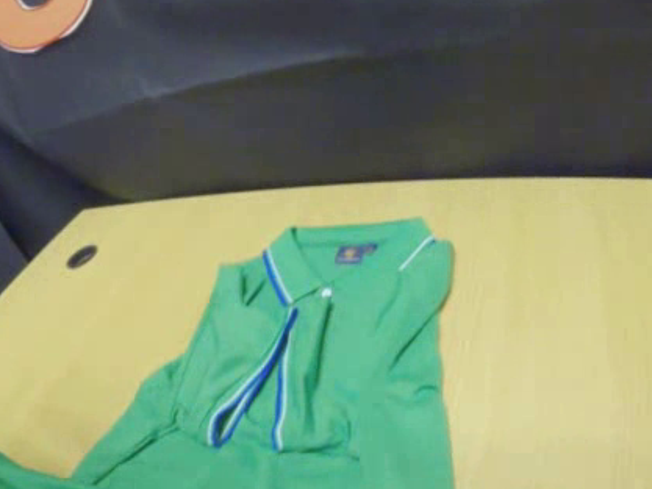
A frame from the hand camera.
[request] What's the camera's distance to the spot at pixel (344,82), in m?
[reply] 0.538 meters
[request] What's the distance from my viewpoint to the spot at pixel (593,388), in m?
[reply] 0.302 meters
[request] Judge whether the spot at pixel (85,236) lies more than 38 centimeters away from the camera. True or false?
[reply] true
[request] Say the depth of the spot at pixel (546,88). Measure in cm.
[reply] 46.3 centimeters
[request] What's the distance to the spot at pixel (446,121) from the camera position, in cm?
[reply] 53.4 centimeters
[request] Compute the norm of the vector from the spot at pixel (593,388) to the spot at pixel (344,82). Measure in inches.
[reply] 16.8 inches
